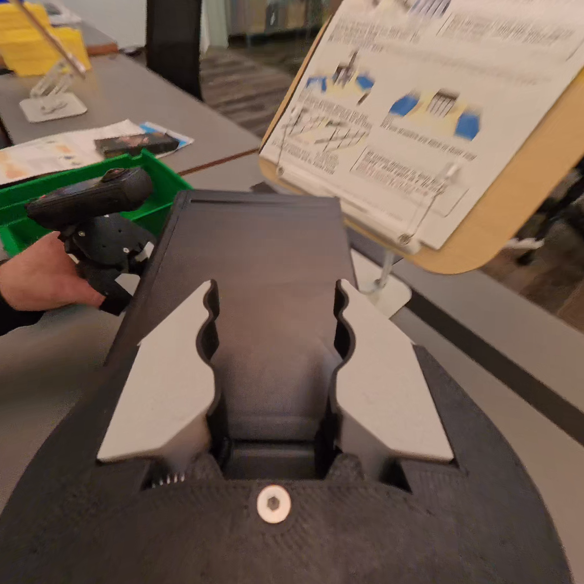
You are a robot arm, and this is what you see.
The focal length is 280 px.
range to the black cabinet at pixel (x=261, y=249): 22cm
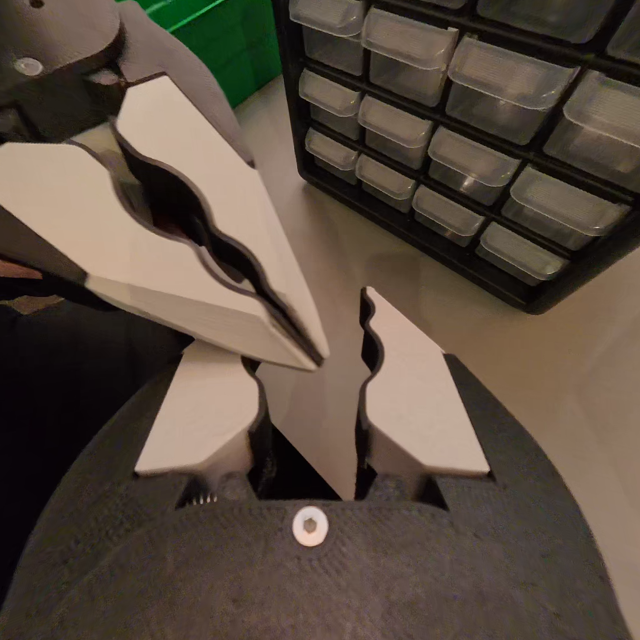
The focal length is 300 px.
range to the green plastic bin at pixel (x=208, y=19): 30cm
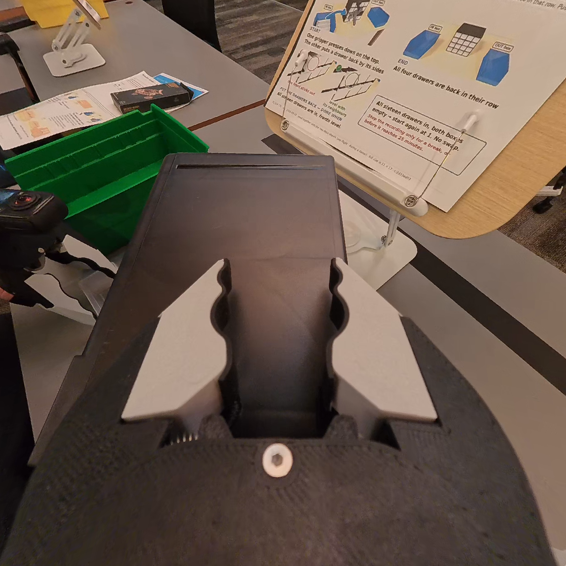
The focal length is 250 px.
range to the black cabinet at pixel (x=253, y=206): 20cm
